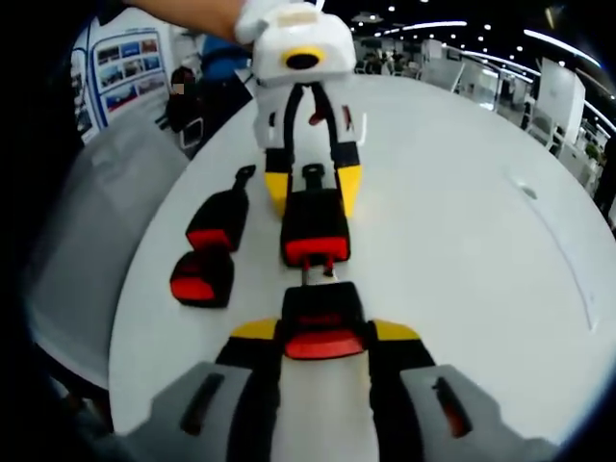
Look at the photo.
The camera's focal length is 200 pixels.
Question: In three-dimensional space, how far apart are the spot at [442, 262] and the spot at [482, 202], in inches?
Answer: Approximately 5.0in.

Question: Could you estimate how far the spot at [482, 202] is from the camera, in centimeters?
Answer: Depth: 19.2cm.

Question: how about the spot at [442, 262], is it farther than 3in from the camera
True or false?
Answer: True.

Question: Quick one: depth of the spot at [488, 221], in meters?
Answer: The camera is 0.172m from the spot at [488, 221].

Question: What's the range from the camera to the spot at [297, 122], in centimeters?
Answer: Depth: 40.5cm.

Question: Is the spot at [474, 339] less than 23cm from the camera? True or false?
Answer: True.

